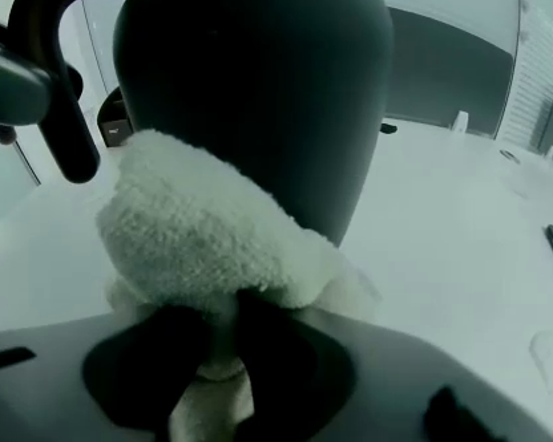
depth of pixel <162, 291> (metres)	0.085
lens-to-pixel <270, 244> distance (metres)	0.093
which farther pixel <367, 221> or pixel <109, 33>	pixel <109, 33>
sensor-to-pixel <295, 290> distance (metres)	0.098
pixel <190, 230> distance from viewpoint (metres)	0.078
